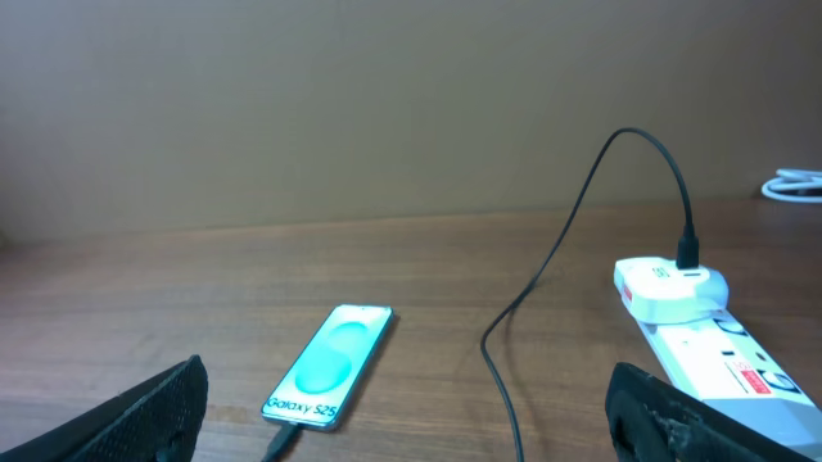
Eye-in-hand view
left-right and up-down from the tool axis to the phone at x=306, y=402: 81 mm to the left / 191 mm down.
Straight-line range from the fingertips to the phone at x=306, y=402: 270 mm.
